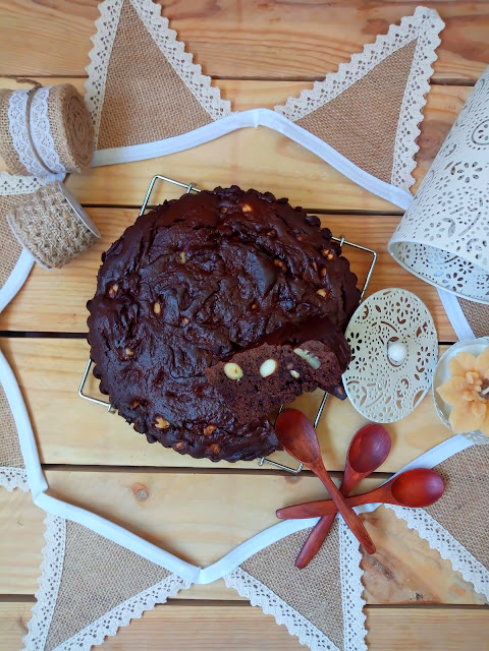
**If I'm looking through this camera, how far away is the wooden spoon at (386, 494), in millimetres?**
The camera is 639 mm from the wooden spoon at (386, 494).

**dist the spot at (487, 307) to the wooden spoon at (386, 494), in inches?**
My estimate is 7.6 in.

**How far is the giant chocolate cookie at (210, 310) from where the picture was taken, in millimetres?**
Roughly 545 mm from the viewpoint.

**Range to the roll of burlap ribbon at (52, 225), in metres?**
0.595 m, roughly.

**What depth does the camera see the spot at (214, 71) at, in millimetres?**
About 659 mm.

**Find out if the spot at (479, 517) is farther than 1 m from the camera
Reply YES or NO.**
NO

